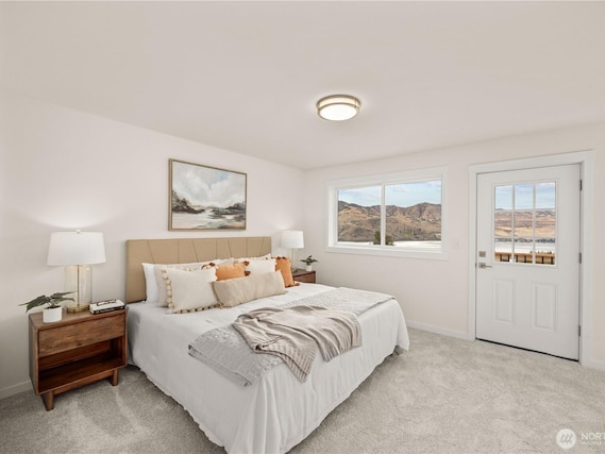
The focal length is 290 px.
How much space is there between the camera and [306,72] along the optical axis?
1.92 meters

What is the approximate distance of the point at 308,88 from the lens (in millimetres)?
2134

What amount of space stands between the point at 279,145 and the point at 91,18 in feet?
7.23

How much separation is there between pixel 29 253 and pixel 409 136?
367 centimetres

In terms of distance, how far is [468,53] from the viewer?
1671 mm

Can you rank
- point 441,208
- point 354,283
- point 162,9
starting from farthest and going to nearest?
point 354,283 → point 441,208 → point 162,9

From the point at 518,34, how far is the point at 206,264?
120 inches

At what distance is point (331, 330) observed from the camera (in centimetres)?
210

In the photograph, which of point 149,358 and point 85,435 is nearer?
point 85,435

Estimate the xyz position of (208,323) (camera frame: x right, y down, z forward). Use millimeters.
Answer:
(-707, 735, 2245)

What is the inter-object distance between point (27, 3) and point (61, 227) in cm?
175

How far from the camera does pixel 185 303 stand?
2.55m

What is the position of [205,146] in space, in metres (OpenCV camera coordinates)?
(-1.18, -0.99, 3.61)

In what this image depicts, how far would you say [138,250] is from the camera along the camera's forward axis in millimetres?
2970

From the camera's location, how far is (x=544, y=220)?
2989 mm

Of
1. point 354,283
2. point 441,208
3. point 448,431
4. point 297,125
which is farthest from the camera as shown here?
point 354,283

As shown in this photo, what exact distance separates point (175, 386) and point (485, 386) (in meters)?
2.47

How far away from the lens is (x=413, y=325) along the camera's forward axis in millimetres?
3814

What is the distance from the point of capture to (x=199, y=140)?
345cm

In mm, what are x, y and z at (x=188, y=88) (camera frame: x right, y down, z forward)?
(-840, -1027, 2195)

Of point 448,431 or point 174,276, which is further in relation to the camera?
point 174,276

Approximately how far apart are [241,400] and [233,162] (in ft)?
9.79

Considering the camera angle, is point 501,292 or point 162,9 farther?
point 501,292
